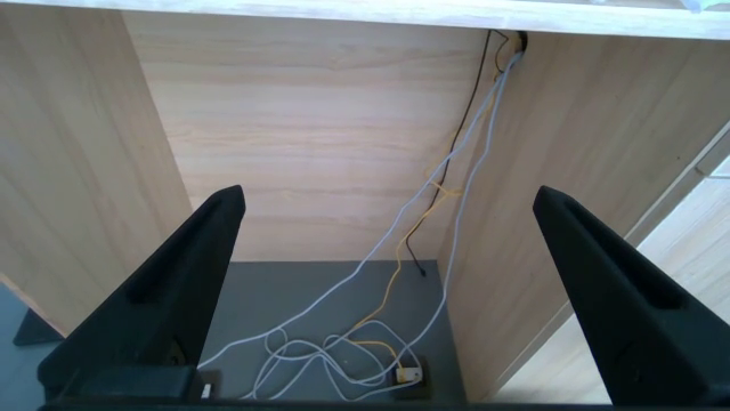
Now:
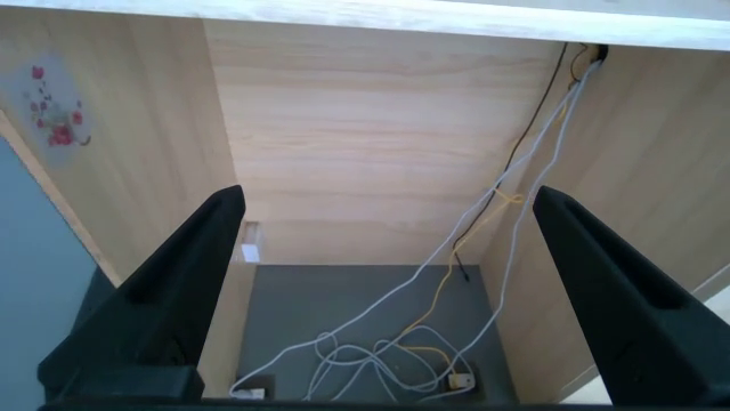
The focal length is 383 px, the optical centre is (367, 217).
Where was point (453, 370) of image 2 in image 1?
[399, 363]
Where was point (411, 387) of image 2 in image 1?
[357, 381]
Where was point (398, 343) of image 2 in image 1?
[348, 337]
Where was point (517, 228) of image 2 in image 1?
[458, 221]
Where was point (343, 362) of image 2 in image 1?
[292, 357]
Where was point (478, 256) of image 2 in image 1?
[435, 251]
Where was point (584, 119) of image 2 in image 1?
[510, 110]
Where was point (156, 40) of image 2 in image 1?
[49, 33]
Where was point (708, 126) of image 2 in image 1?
[598, 112]
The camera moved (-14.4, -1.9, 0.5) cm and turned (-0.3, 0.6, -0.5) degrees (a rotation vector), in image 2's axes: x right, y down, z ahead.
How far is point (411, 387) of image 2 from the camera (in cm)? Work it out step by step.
Same point in image 1: (357, 381)
Lens distortion: small
Corrected for the turn = (357, 381) rotated by (0.3, -0.6, 0.5) degrees = (352, 379)
Parallax in x = 352 - 411 = -59 px
Pixels from centre = 352 - 367 = -15 px
Depth = (focal length * move right - pixels from centre * move ahead) / parallax = (383 * (-14.4) - (-15) * 0.5) / (-59) = (-5515.2 - (-7.5)) / (-59) = -5507.7 / (-59) = 93.4 cm
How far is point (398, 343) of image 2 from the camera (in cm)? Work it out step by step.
Same point in image 1: (348, 337)
Lens distortion: small
Corrected for the turn = (348, 337) rotated by (0.3, -0.6, 0.5) degrees = (343, 335)
Parallax in x = 343 - 398 = -55 px
Pixels from centre = 343 - 367 = -24 px
Depth = (focal length * move right - pixels from centre * move ahead) / parallax = (383 * (-14.4) - (-24) * 0.5) / (-55) = (-5515.2 - (-12)) / (-55) = -5503.2 / (-55) = 100.1 cm
